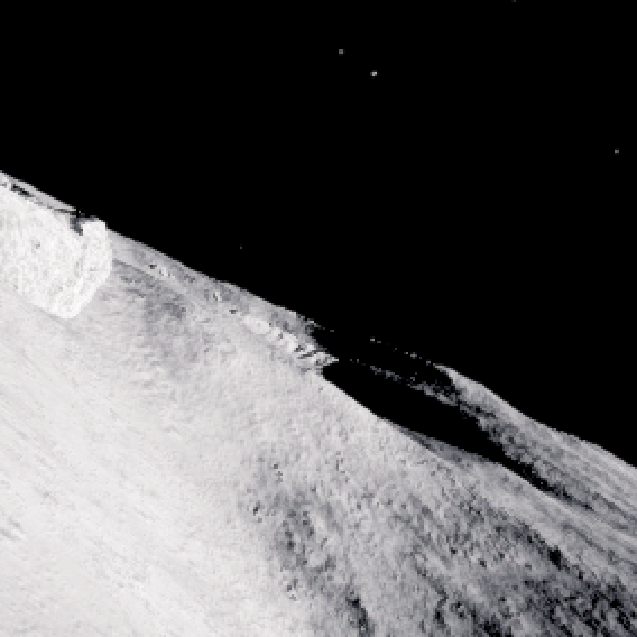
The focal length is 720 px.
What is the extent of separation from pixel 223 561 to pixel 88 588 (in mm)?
22553

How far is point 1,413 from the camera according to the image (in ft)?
74.0

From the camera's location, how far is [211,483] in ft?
167

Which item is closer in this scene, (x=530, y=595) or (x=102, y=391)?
(x=102, y=391)

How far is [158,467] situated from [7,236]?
18.2 meters

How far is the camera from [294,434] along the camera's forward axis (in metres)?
70.5

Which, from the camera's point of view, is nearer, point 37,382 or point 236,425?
point 37,382

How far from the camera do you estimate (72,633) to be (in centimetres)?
1539

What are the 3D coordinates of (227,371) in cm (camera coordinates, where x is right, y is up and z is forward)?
(-934, -548, 7100)

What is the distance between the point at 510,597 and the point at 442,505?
16.7 metres

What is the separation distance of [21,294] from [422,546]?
40655 mm

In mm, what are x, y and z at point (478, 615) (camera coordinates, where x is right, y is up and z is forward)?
(12143, -23264, 56872)

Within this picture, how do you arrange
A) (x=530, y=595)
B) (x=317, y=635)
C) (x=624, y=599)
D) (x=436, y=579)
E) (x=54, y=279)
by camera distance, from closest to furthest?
(x=317, y=635), (x=54, y=279), (x=436, y=579), (x=530, y=595), (x=624, y=599)

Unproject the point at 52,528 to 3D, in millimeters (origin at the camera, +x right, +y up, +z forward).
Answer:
(-7519, -5958, 19266)

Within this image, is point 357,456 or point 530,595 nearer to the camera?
point 530,595

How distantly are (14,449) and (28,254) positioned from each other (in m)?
29.0

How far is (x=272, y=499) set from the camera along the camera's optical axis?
5581 centimetres

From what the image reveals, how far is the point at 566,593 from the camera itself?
70430mm

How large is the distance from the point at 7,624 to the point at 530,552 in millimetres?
73595

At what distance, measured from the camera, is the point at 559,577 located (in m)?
74.5

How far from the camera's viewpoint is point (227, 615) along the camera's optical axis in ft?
101

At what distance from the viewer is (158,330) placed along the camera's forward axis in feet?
221

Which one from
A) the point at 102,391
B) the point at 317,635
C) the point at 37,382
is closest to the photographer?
the point at 37,382
